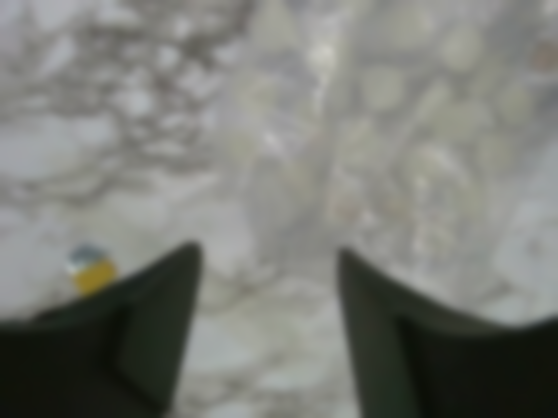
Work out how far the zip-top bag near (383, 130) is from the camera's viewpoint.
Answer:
About 27.2 cm
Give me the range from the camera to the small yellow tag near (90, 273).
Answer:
About 28.8 cm
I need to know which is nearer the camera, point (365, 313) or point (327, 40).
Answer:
Point (365, 313)
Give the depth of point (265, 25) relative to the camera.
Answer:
About 26.4 cm
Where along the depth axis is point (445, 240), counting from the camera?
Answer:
About 28.3 cm
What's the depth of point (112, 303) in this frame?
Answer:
About 8.2 cm
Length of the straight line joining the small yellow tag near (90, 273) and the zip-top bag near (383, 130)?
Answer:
About 27.2 cm
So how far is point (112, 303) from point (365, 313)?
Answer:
About 6.7 cm
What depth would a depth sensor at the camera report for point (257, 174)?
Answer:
About 28.0 cm
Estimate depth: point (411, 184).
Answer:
About 27.7 cm
